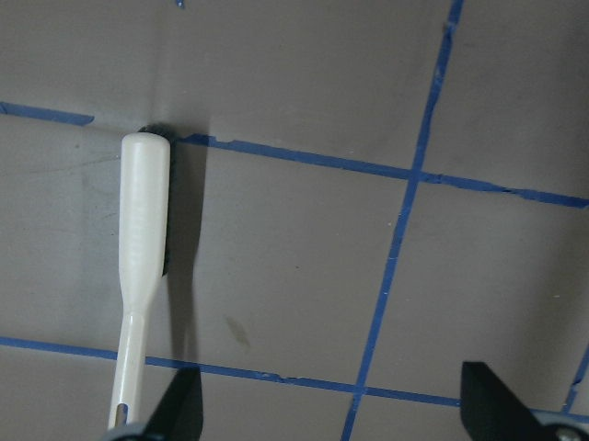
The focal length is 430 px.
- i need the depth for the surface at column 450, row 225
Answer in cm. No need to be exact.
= 42
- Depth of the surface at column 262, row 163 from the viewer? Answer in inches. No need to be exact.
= 16
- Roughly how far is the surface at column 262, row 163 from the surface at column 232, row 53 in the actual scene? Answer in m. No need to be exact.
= 0.10
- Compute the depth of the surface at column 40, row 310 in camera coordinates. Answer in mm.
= 437
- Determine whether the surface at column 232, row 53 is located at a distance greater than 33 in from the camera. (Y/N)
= N.
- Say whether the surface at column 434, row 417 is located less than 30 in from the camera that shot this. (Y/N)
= Y.
